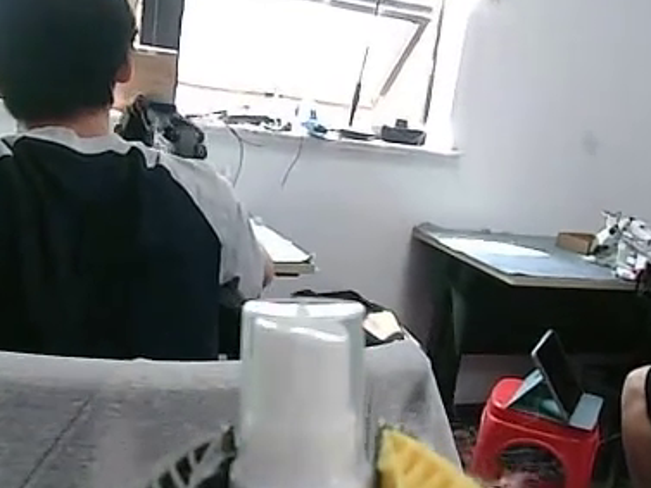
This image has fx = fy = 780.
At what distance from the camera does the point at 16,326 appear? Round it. About 0.9m.
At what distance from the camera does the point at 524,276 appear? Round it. About 2.3m.
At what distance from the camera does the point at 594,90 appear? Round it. About 2.8m.
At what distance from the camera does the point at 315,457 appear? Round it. About 0.1m.
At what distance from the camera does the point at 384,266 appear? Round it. About 2.7m.
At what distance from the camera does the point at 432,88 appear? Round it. About 2.7m.
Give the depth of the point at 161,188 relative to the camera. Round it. About 1.0m.
